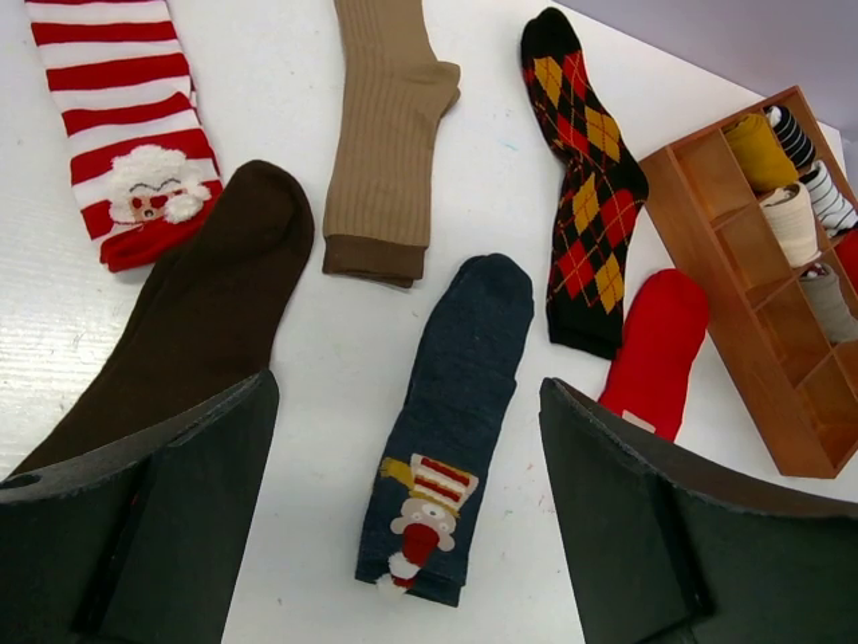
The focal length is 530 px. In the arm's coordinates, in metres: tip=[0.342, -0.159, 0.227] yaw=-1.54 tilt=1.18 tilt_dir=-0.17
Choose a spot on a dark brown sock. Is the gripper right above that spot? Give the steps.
Dark brown sock: pixel (201, 322)
Going straight down, the gripper lands at: (276, 426)
Gap right in the picture: about -0.051 m
Gap up in the picture: about 0.060 m
Picture right, in the arm's axes = (cos(yaw), sin(yaw)) = (cos(-1.54), sin(-1.54)) = (0.031, -1.000)
Picture up, in the arm's axes = (-sin(yaw), cos(yaw)) = (1.000, 0.031)
Move = gap right * picture right + gap up * picture up = -0.051 * (0.031, -1.000) + 0.060 * (1.000, 0.031) = (0.058, 0.053) m
Target = tip + move = (0.342, -0.159) + (0.058, 0.053) = (0.400, -0.106) m
Distance to move = sqrt(0.058^2 + 0.053^2) = 0.079 m
Lined up (within 0.02 m)? 0.079 >= 0.02, so no
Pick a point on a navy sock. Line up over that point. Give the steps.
Navy sock: pixel (449, 430)
Going straight down, the gripper lands at: (276, 426)
Gap right in the picture: about 0.117 m
Gap up in the picture: about 0.000 m
Picture right, in the arm's axes = (cos(yaw), sin(yaw)) = (cos(-1.54), sin(-1.54)) = (0.031, -1.000)
Picture up, in the arm's axes = (-sin(yaw), cos(yaw)) = (1.000, 0.031)
Move = gap right * picture right + gap up * picture up = 0.117 * (0.031, -1.000) + 0.000 * (1.000, 0.031) = (0.004, -0.117) m
Target = tip + move = (0.342, -0.159) + (0.004, -0.117) = (0.346, -0.276) m
Distance to move = sqrt(0.004^2 + (-0.117)^2) = 0.117 m
Lined up before moving (within 0.02 m)? 0.117 >= 0.02, so no
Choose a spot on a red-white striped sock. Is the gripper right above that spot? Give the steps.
Red-white striped sock: pixel (121, 121)
Going straight down, the gripper lands at: (276, 426)
Gap right in the picture: about -0.111 m
Gap up in the picture: about 0.176 m
Picture right, in the arm's axes = (cos(yaw), sin(yaw)) = (cos(-1.54), sin(-1.54)) = (0.031, -1.000)
Picture up, in the arm's axes = (-sin(yaw), cos(yaw)) = (1.000, 0.031)
Move = gap right * picture right + gap up * picture up = -0.111 * (0.031, -1.000) + 0.176 * (1.000, 0.031) = (0.173, 0.116) m
Target = tip + move = (0.342, -0.159) + (0.173, 0.116) = (0.515, -0.043) m
Distance to move = sqrt(0.173^2 + 0.116^2) = 0.208 m
Lined up (within 0.02 m)? 0.208 >= 0.02, so no
